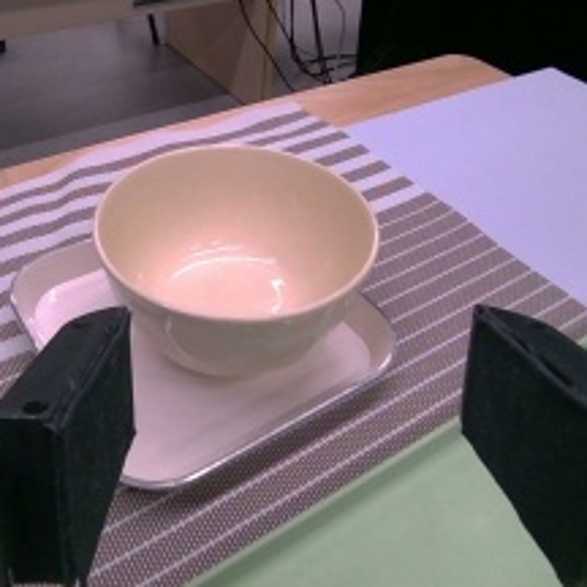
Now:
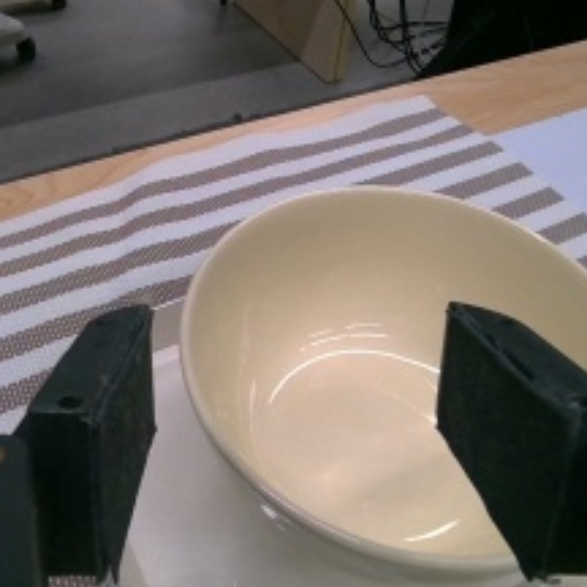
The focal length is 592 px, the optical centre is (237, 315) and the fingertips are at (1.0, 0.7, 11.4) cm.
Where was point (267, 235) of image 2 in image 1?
[151, 179]
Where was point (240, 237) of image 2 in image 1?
[129, 180]
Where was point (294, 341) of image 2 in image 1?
[178, 252]
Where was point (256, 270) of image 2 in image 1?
[145, 201]
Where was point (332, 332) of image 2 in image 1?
[204, 247]
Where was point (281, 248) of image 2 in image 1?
[161, 187]
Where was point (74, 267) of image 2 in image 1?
[23, 227]
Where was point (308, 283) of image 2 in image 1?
[183, 212]
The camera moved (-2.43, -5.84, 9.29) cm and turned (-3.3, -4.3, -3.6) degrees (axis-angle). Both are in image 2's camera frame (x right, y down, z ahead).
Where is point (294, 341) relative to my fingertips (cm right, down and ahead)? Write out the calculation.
Same point in image 1: (178, 252)
Lens distortion: small
With the camera's turn undone = (178, 252) rotated by (3.3, 4.3, 3.6) degrees = (227, 215)
Shift in y = 215 − 341 = -126 px
Pixels from centre = 215 − 315 = -100 px
Depth = (focal length × move down − pixels from centre × move ahead) ÷ shift = (592 × (-5.84) − (-100) × 9.29) ÷ (-126) = (-3457.28 − (-929)) ÷ (-126) = -2528.28 ÷ (-126) = 20.1 cm
Right of the camera = (x − centre x) × depth ÷ focal length = (294 − 237) × 20.1 ÷ 592 = 1.9 cm
Down from the camera = (y − centre y) × depth ÷ focal length = (341 − 315) × 20.1 ÷ 592 = 0.9 cm
Offset = (right, down, depth) − fingertips = (1.9, 0.9, 20.1) − (1.0, 0.7, 11.4) = (0.9, 0.2, 8.7) cm
If I closed now, would that point be between the fingertips? no
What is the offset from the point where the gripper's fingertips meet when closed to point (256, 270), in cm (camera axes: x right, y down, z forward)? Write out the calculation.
Same point in image 1: (145, 201)
Lens distortion: small
With the camera's turn undone = (145, 201) rotated by (3.3, 4.3, 3.6) degrees = (198, 162)
Shift in y = 162 − 270 = -108 px
Pixels from centre = 162 − 315 = -153 px
Depth = (focal length × move down − pixels from centre × move ahead) ÷ shift = (592 × (-5.84) − (-153) × 9.29) ÷ (-108) = (-3457.28 − (-1421.37)) ÷ (-108) = -2035.91 ÷ (-108) = 18.9 cm
Right of the camera = (x − centre x) × depth ÷ focal length = (256 − 237) × 18.9 ÷ 592 = 0.6 cm
Down from the camera = (y − centre y) × depth ÷ focal length = (270 − 315) × 18.9 ÷ 592 = -1.4 cm
Offset = (right, down, depth) − fingertips = (0.6, -1.4, 18.9) − (1.0, 0.7, 11.4) = (-0.4, -2.1, 7.5) cm
If I closed now, would that point be between the fingertips? no
